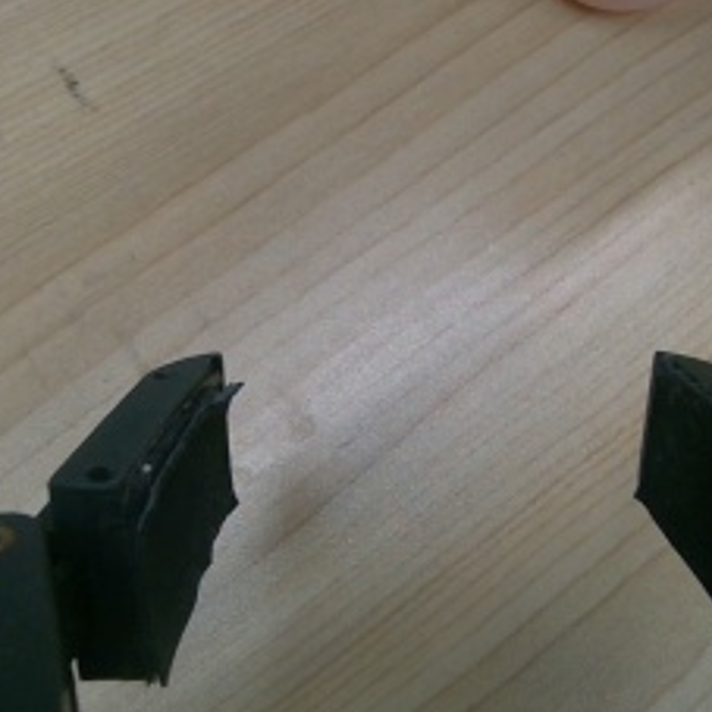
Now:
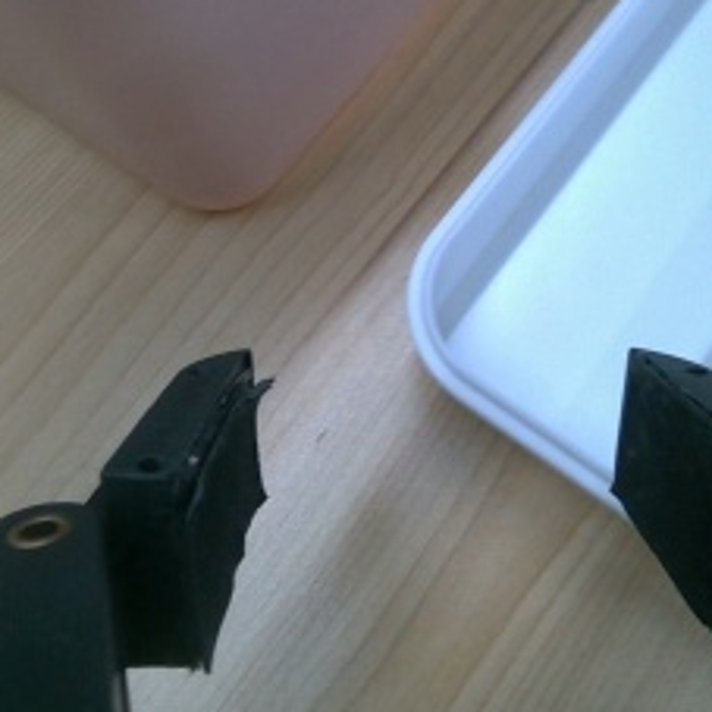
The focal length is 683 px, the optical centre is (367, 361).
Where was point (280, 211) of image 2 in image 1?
[663, 32]
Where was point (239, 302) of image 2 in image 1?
[603, 111]
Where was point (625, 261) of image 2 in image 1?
out of view
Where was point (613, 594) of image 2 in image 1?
out of view
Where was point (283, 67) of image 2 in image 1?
out of view
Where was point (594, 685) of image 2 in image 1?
out of view
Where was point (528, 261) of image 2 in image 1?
out of view
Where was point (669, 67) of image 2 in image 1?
out of view
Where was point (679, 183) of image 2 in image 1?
out of view
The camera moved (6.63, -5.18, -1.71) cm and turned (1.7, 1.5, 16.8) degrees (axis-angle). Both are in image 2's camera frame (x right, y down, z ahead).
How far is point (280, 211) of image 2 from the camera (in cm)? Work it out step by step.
Match in image 1: (663, 32)
Lens distortion: small
Without the rotation = (663, 32) rotated by (-1.7, -1.5, -16.8) degrees = (536, -8)
Parallax in x = 536 - 280 = 256 px
Pixels from centre = 536 - 367 = 169 px
Depth = (focal length * move right - pixels from centre * move ahead) / parallax = (683 * 6.63 - 169 * (-1.71)) / 256 = (4528.29 - (-288.99)) / 256 = 4817.28 / 256 = 18.8 cm
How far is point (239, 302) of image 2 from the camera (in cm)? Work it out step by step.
Match in image 1: (603, 111)
Lens distortion: small
Without the rotation = (603, 111) rotated by (-1.7, -1.5, -16.8) degrees = (503, 82)
Parallax in x = 503 - 239 = 264 px
Pixels from centre = 503 - 367 = 136 px
Depth = (focal length * move right - pixels from centre * move ahead) / parallax = (683 * 6.63 - 136 * (-1.71)) / 264 = (4528.29 - (-232.56)) / 264 = 4760.85 / 264 = 18.0 cm
